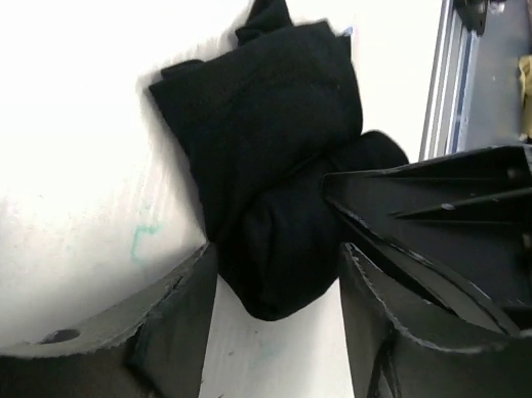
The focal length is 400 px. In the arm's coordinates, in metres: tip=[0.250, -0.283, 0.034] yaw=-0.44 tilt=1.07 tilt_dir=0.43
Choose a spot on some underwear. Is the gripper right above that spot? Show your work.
Underwear: at (263, 152)
Where the gripper would land: (278, 247)
Gap right in the picture ≈ -0.004 m
Gap up in the picture ≈ 0.035 m
Picture right, in the arm's axes = (cos(yaw), sin(yaw)) = (cos(-0.44), sin(-0.44)) = (0.905, -0.426)
Picture up, in the arm's axes = (-sin(yaw), cos(yaw)) = (0.426, 0.905)
Move = gap right × picture right + gap up × picture up = -0.004 × (0.905, -0.426) + 0.035 × (0.426, 0.905) = (0.011, 0.033) m
Goal = tip + move = (0.250, -0.283) + (0.011, 0.033) = (0.261, -0.250) m
Length of the move = √(0.011² + 0.033²) = 0.035 m
Lined up (within 0.02 m)? 0.035 ≥ 0.02, so no
